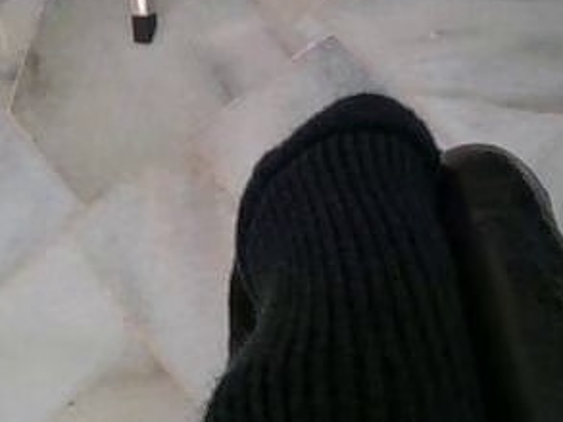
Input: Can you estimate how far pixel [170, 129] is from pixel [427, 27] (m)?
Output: 0.301 m.
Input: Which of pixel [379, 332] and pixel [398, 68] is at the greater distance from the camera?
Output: Pixel [398, 68].
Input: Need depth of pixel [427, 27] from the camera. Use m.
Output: 0.835 m.
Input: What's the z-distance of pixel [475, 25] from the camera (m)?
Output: 0.829 m.
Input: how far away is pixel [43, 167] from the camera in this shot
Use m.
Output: 0.828 m.
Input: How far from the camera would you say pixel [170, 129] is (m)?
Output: 0.826 m.
